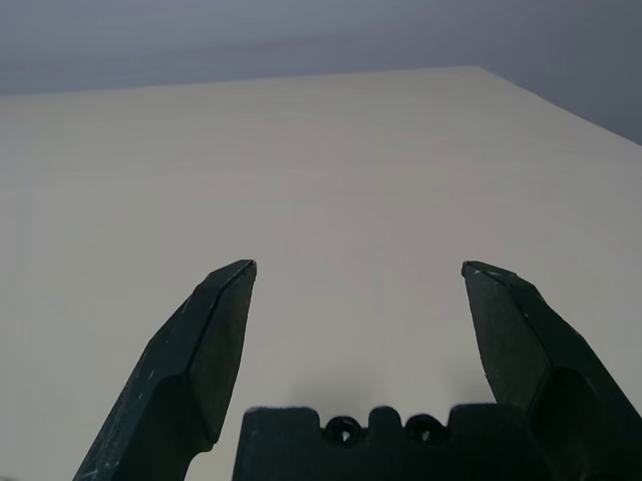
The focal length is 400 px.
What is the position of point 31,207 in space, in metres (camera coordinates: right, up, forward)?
(-0.283, 0.033, 0.391)

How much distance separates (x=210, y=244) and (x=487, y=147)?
0.330 metres

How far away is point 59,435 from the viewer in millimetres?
182

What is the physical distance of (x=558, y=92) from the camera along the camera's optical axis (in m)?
0.726

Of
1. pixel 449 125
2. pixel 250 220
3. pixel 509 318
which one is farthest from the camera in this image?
pixel 449 125

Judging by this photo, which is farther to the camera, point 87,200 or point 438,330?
point 87,200

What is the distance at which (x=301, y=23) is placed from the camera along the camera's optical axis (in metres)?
0.659

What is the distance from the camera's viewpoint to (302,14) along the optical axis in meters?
0.651

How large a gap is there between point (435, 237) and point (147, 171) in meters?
0.332

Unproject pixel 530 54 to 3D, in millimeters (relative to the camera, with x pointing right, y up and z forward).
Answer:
(382, 331, 690)

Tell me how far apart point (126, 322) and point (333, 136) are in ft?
1.147

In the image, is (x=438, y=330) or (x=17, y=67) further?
(x=17, y=67)

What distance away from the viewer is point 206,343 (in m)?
0.087

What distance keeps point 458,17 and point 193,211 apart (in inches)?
22.73

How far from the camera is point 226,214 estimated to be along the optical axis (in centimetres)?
35.7

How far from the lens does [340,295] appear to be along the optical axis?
255 millimetres

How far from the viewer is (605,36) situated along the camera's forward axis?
678 millimetres

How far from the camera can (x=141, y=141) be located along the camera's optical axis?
21.14 inches

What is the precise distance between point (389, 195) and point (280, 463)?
13.00 inches

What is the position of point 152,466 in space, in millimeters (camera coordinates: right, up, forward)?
(-29, -41, 70)

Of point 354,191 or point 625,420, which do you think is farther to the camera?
point 354,191

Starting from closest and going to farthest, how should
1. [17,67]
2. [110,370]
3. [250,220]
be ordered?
[110,370]
[250,220]
[17,67]
